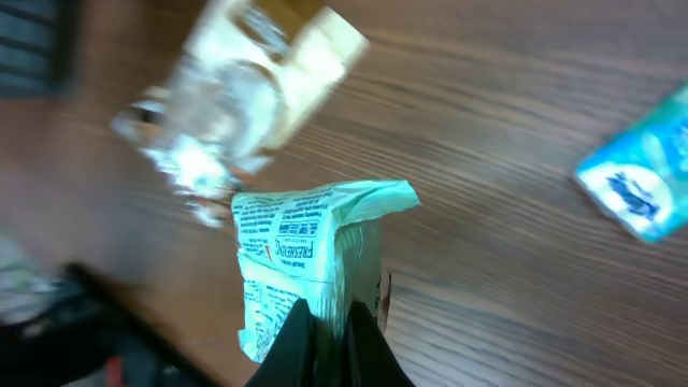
> Depth to the packet @ (303, 256), please. Answer in a sentence.
From the lens, the packet @ (303, 256) is about 88 mm away.
> How far do you reckon the snack pouch @ (242, 102) is from the packet @ (303, 256)? Answer in a sentence.
A string stretched from the snack pouch @ (242, 102) to the packet @ (303, 256) would measure 252 mm.
> Find the distance between the snack pouch @ (242, 102) and the camera. Answer in a sentence.
Measured from the camera, the snack pouch @ (242, 102) is 308 mm away.
> Between the point at (267, 330) and the point at (270, 134), which is nearer the lens? Answer in a sentence.
In the comparison between the point at (270, 134) and the point at (267, 330), the closer to the camera is the point at (267, 330).
> How much farther than the point at (285, 143) is the point at (177, 319) from the camera? Answer in a sentence.
The depth of the point at (177, 319) exceeds that of the point at (285, 143) by 78 mm.
> How far apart, point to point, are the point at (540, 242) and the point at (177, 319)? Answer in a sentence.
The estimated distance from the point at (177, 319) to the point at (540, 242) is 371 mm.
